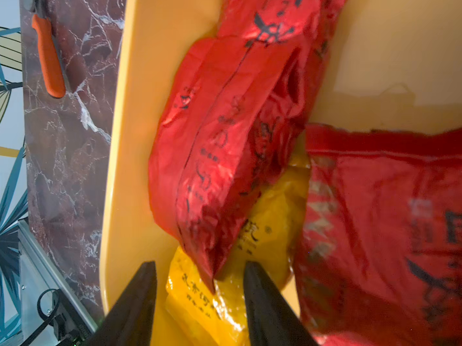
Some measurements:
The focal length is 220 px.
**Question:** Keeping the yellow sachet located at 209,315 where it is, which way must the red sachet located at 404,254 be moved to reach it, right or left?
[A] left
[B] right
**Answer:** A

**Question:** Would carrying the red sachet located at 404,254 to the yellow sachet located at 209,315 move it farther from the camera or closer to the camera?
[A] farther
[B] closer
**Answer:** A

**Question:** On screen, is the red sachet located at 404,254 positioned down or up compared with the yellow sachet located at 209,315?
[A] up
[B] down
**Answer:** A

